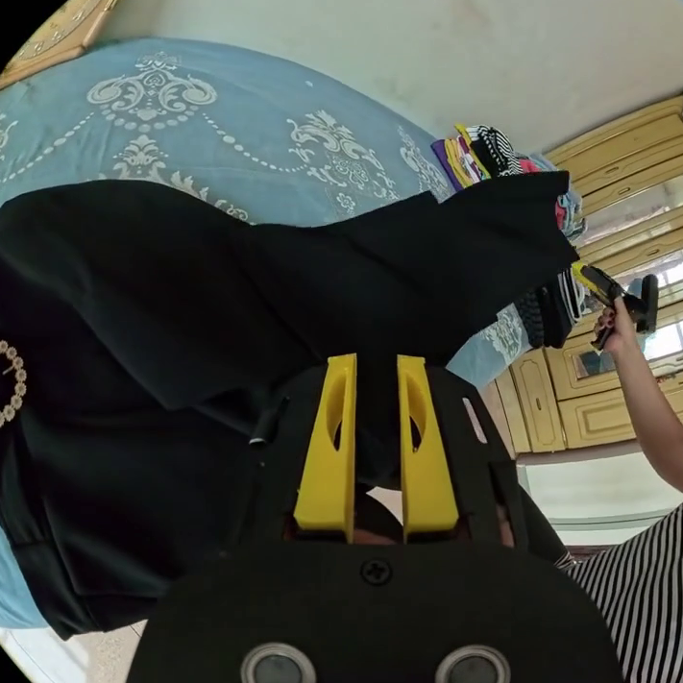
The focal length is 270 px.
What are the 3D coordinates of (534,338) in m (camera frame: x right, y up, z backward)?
(0.695, 0.025, -0.820)

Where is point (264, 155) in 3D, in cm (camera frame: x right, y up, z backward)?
(-13.4, 30.8, -38.4)

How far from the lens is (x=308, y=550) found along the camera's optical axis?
4.8 centimetres

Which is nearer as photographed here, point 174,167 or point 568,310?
point 174,167

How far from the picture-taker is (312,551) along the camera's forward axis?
0.047 meters

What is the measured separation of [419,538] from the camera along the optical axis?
0.055 m

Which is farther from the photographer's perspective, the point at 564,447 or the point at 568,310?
the point at 564,447

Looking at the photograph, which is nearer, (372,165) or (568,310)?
(372,165)

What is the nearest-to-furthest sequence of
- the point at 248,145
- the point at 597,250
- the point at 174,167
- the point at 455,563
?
the point at 455,563, the point at 174,167, the point at 248,145, the point at 597,250

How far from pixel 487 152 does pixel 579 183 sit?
0.982 m

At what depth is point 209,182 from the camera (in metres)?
0.312

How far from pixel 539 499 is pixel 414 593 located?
2.373 m

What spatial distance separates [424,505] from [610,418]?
6.719 feet

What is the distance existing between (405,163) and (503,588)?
2.904ft

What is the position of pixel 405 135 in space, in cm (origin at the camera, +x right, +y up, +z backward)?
(20.2, 73.3, -78.7)

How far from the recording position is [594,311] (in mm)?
1170

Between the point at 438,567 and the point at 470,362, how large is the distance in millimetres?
531

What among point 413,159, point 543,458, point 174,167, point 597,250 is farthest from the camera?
point 543,458

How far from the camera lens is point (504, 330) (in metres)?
0.690

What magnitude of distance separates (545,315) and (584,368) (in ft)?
3.123

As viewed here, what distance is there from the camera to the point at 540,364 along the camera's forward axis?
4.964 feet

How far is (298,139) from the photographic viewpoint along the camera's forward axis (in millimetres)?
446

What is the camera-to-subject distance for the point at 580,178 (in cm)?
104.4
